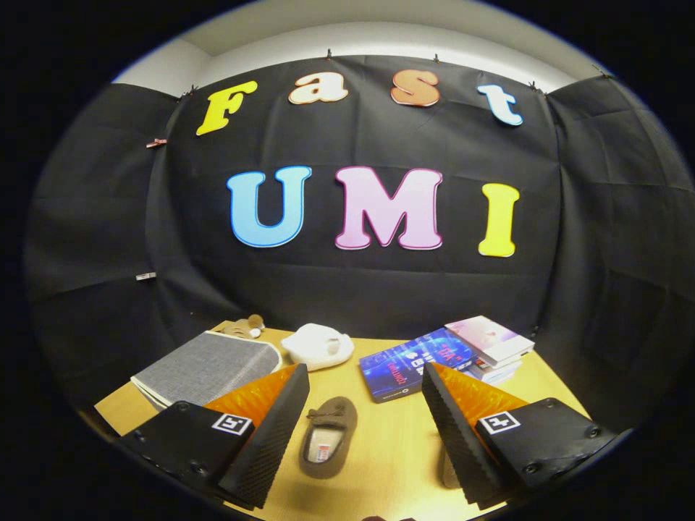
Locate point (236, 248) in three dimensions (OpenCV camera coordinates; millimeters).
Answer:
(-442, -57, 873)

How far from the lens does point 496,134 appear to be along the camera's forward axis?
0.697m

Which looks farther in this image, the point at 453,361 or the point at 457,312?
the point at 457,312

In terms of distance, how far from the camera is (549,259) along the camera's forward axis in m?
0.732

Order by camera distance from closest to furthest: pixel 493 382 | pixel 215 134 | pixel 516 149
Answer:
pixel 493 382, pixel 516 149, pixel 215 134

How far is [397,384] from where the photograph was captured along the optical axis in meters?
0.450

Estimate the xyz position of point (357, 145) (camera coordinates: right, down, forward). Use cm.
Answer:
(2.7, -46.6, 75.1)

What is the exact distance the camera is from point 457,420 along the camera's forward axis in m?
0.066

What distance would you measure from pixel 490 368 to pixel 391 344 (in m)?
0.352

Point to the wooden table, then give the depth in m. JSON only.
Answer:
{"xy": [400, 441], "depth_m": 0.313}

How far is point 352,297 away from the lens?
2.743 feet

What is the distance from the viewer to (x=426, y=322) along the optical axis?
2.688 ft

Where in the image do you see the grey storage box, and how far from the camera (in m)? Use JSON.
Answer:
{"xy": [208, 369], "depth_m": 0.348}

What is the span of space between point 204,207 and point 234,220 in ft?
0.611

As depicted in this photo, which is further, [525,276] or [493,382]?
[525,276]

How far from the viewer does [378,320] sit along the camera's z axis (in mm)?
839

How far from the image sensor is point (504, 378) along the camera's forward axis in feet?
1.369

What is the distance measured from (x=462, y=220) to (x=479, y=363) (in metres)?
0.549

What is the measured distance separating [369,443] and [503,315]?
0.769 m
